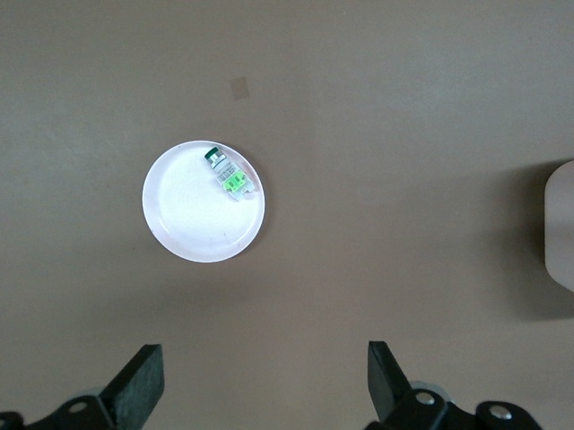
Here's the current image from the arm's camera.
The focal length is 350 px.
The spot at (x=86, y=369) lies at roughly 23.5 inches from the camera.
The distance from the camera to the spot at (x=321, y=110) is 20.1 inches.
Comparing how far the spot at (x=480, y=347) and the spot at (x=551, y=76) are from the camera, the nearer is the spot at (x=551, y=76).
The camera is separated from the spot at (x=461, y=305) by 22.0 inches.
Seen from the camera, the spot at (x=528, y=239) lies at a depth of 21.2 inches.
